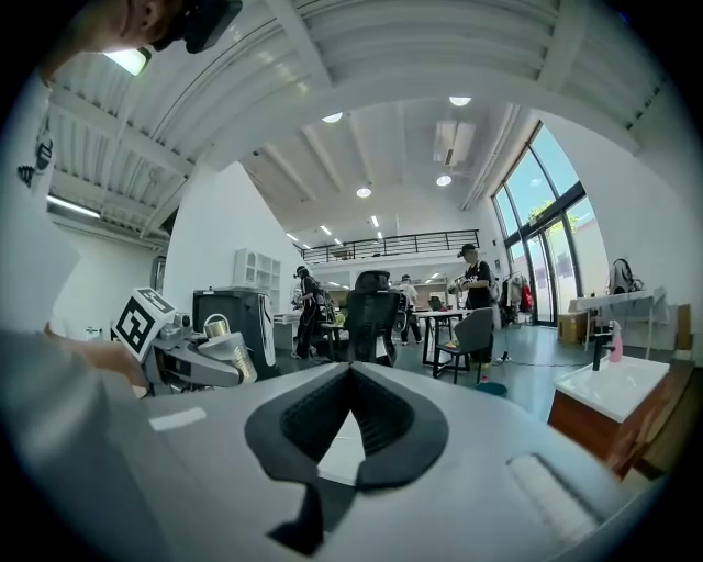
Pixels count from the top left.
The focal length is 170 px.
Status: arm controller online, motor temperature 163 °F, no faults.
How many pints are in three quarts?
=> There are six pints in three quarts.
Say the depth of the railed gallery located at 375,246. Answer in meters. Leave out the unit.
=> 6.07
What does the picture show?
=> It shows a wide fisheye view from a gripper of a large, bright workspace with people, tables and chairs.
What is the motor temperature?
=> 163 °F
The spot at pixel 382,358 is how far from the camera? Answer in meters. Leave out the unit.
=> 1.17
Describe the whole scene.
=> A fisheye view shows a bright, white-walled workshop with a high ceiling, round lights and tall windows on the right. Several people stand around tables and chairs in the middle of the room, and someone is partly visible close up on the left. Dark gripper jaws fill the lower centre, and a white-topped counter with a pink bottle stands on the right.
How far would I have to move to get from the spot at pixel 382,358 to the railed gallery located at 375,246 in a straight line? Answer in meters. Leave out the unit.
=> 5.28
